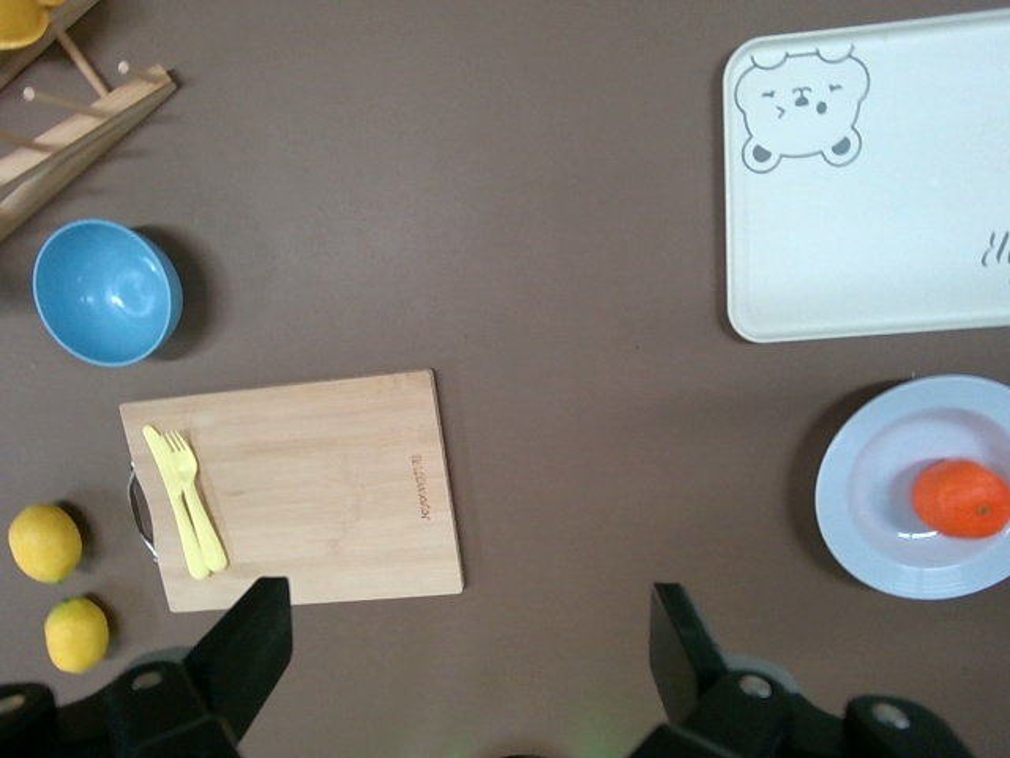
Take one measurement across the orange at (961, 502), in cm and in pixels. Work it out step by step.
Real span ≈ 6.9 cm
Endpoints: (961, 460), (961, 536)
Span in pixels = 536 - 460 = 76 px
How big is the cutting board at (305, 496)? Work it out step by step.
Real span ≈ 32.4 cm
Endpoints: (150, 513), (446, 481)
Span in pixels = √((446 - 150)² + (513 - 481)²) = 298 px
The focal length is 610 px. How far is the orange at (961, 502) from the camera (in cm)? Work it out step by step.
Depth = focal length × real span / span in pixels = 610 × 6.9 / 76 = 55.4 cm
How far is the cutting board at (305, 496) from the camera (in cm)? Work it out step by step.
Depth = focal length × real span / span in pixels = 610 × 32.4 / 298 = 66.3 cm
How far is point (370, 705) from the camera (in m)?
0.689
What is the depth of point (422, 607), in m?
0.660
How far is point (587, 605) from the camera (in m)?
0.648
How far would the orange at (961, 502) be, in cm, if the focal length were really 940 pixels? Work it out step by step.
Depth = focal length × real span / span in pixels = 940 × 6.9 / 76 = 85.3 cm
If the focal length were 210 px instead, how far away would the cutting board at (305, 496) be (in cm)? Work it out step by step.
Depth = focal length × real span / span in pixels = 210 × 32.4 / 298 = 22.8 cm
